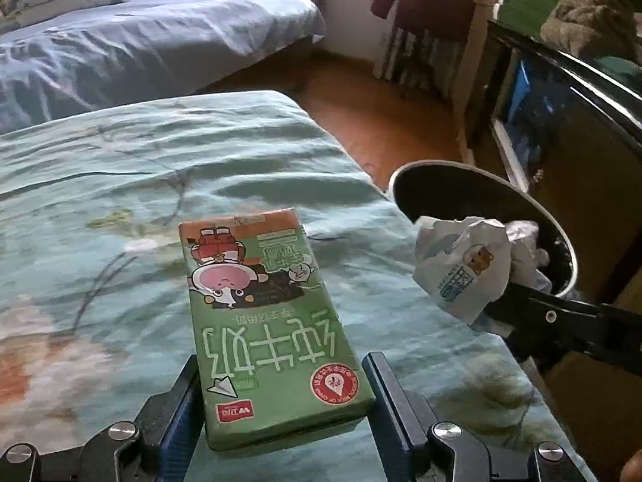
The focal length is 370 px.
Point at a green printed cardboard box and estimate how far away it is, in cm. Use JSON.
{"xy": [279, 370], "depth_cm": 10.3}
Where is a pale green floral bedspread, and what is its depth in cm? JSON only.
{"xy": [5, 294], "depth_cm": 17.4}
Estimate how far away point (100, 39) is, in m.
0.533
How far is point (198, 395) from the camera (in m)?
0.100
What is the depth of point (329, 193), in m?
0.262
